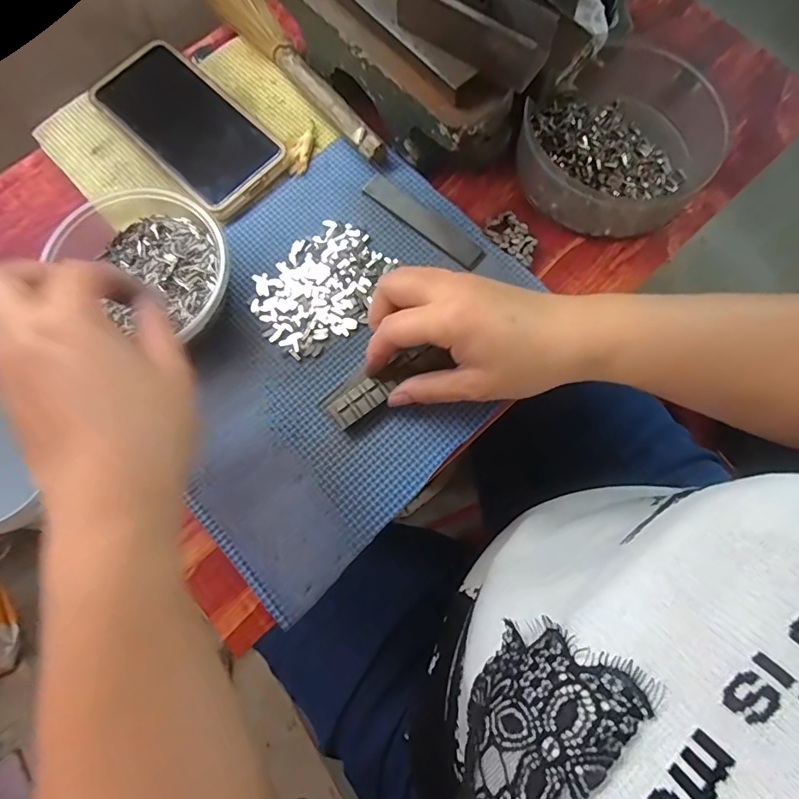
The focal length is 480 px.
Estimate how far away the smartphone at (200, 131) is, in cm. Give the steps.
Edge pixels: (122, 63), (260, 193)
True size parallel to the image plane ≈ 14.0 cm
Size in the image = sqrt((260 - 122)^2 + (193 - 63)^2) = 190 px
Distance = focal length * true size / size in the image = 480 * 14.0 / 190 = 35.4 cm
